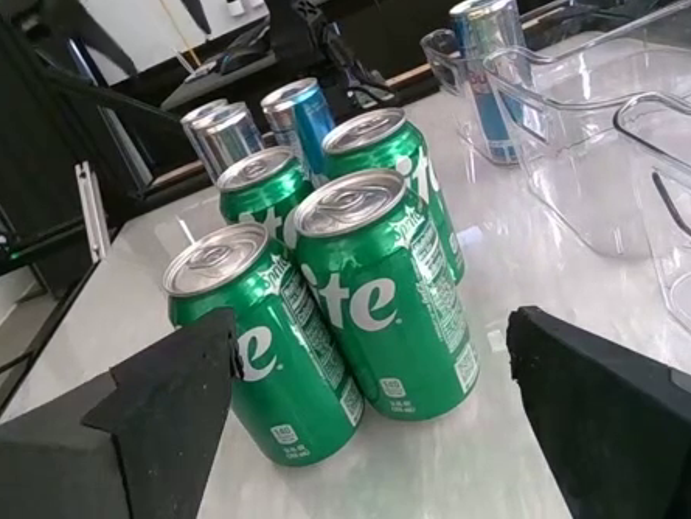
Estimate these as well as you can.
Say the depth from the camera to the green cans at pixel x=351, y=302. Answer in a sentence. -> The depth of the green cans at pixel x=351, y=302 is 219 mm.
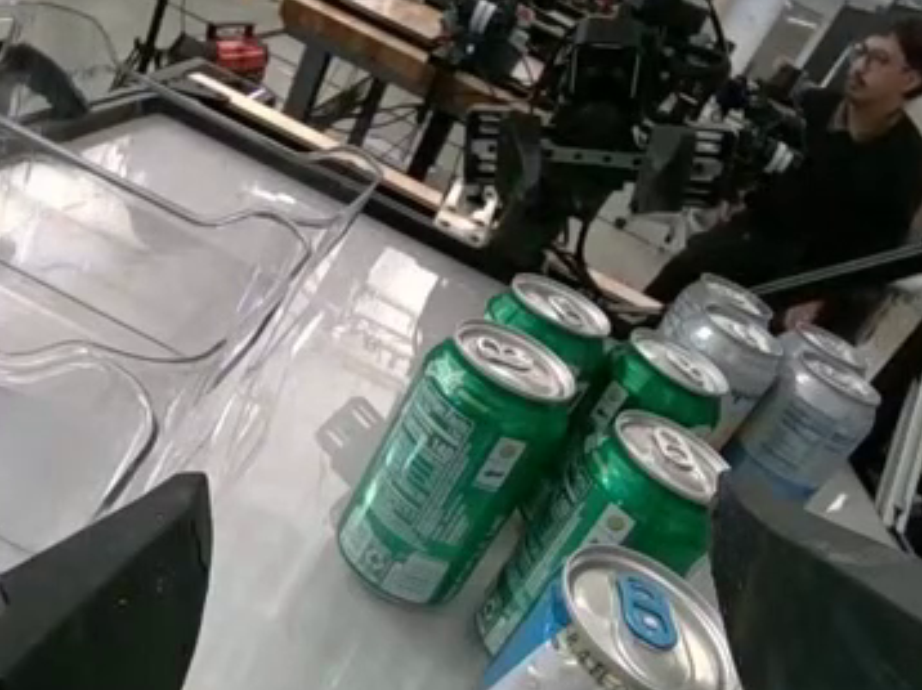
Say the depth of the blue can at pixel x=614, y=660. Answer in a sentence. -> The depth of the blue can at pixel x=614, y=660 is 204 mm.
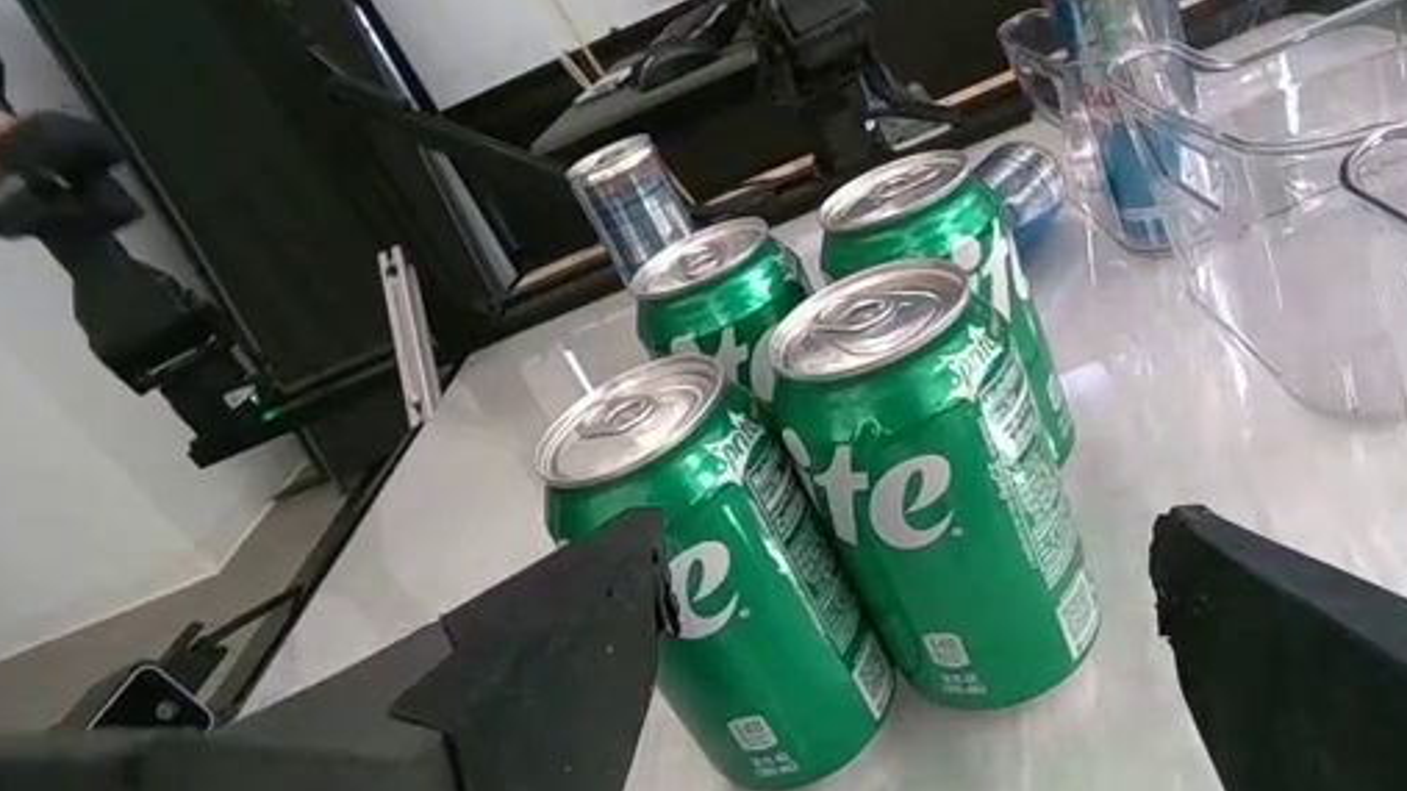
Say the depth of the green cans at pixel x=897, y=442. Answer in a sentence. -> The depth of the green cans at pixel x=897, y=442 is 210 mm.
